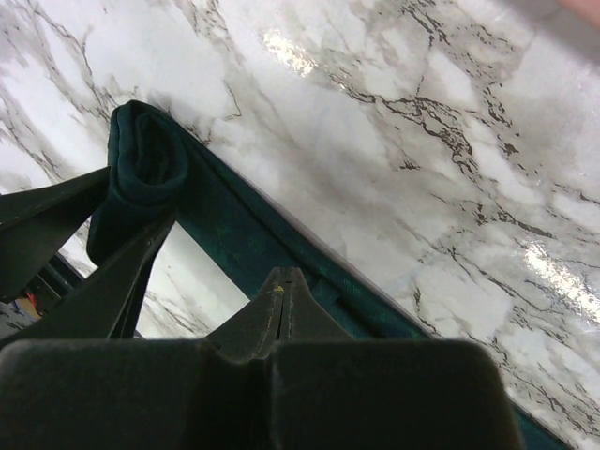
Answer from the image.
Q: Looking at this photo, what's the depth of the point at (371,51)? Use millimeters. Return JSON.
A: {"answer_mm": 136}
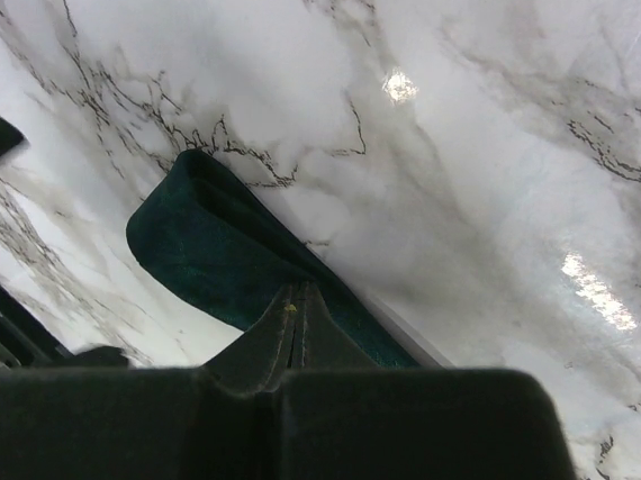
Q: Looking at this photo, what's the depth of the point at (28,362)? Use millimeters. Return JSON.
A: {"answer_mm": 309}
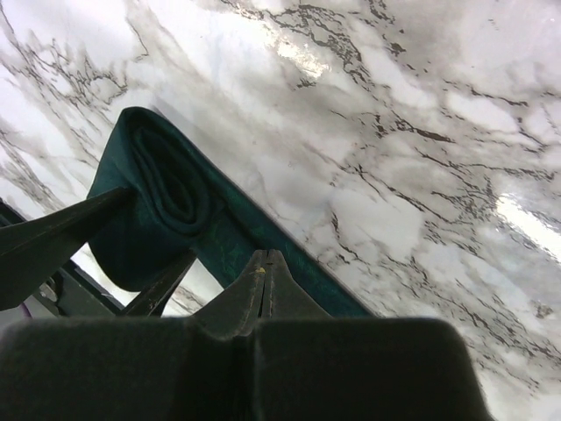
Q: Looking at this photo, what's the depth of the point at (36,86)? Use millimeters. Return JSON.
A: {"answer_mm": 219}
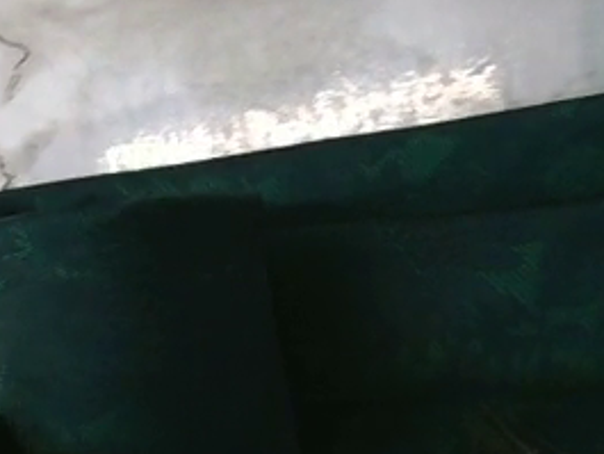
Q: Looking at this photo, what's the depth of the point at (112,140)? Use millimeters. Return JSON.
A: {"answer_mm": 182}
